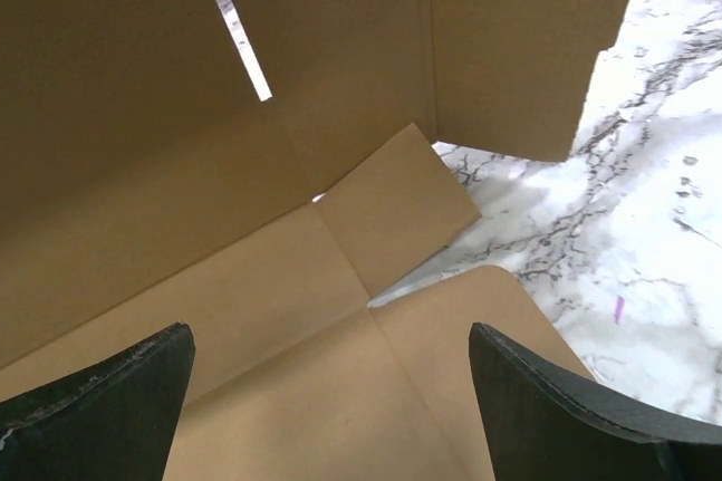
[INFO] required lateral move for the cardboard at (99,183): Left.
[INFO] the cardboard at (99,183) distance along gripper axis: 2.0 inches.
